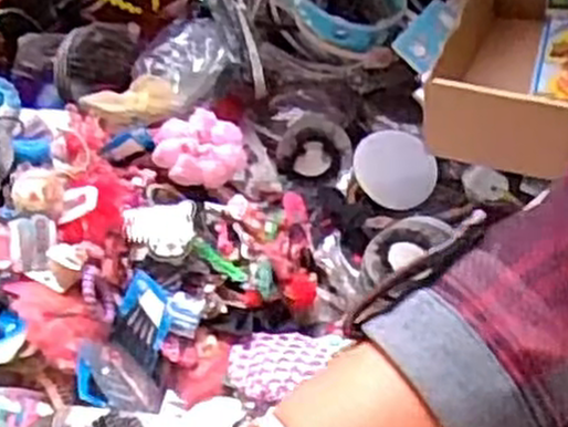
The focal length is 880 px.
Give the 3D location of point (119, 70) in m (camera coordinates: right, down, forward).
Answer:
(-0.217, -0.189, 1.181)

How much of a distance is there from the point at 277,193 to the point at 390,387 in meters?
0.761

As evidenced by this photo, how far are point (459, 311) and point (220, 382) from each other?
0.590 meters

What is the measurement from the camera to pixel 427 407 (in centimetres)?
28.9

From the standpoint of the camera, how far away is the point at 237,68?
3.629ft

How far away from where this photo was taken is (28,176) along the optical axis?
0.906 meters

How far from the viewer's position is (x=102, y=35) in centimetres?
118.1

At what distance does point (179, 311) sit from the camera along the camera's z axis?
870 millimetres

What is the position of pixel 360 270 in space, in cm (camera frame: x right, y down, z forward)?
(8.1, 6.0, 92.5)

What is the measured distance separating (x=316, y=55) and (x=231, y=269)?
31.1 cm

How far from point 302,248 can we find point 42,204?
10.99 inches

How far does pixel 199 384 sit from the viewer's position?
864 mm

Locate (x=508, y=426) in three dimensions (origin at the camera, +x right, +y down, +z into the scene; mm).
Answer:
(75, 71, 290)

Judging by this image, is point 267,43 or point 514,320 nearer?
point 514,320

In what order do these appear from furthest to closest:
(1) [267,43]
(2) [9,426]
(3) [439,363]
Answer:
(1) [267,43] > (2) [9,426] > (3) [439,363]

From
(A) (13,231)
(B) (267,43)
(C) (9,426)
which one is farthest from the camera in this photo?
(B) (267,43)

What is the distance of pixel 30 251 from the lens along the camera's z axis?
2.896 feet

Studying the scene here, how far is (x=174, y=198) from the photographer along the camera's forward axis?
989 millimetres

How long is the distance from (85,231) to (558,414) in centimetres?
67.0

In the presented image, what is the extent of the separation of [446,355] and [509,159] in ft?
1.806

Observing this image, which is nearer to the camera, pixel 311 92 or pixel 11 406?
pixel 11 406

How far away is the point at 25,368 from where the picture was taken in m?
0.839

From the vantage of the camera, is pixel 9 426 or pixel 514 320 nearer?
pixel 514 320
